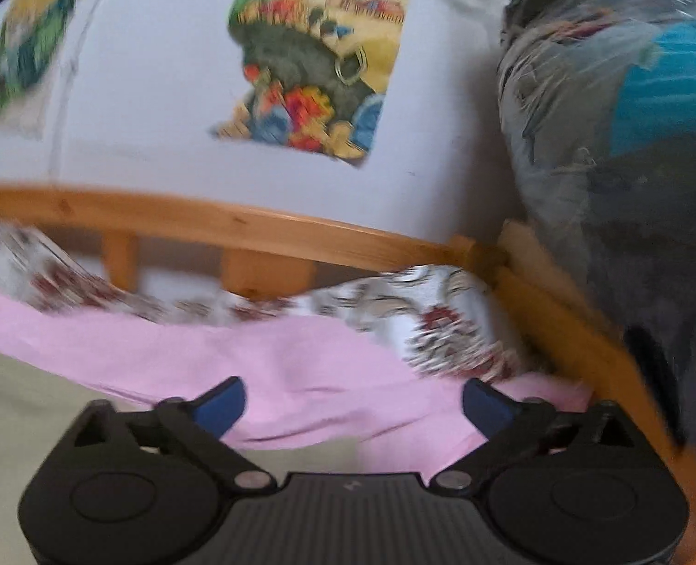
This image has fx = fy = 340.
**Is pixel [214, 236] less than 30 cm out from the lens? Write 1 for yes and 0 for no.**
0

**what depth is pixel [182, 67] at
Measure in cm.**
Estimated at 39.4 cm.

**How far apart, point to point, are pixel [214, 236] and pixel [477, 219]? Measure in cm.**
Best guess: 40.9 cm.

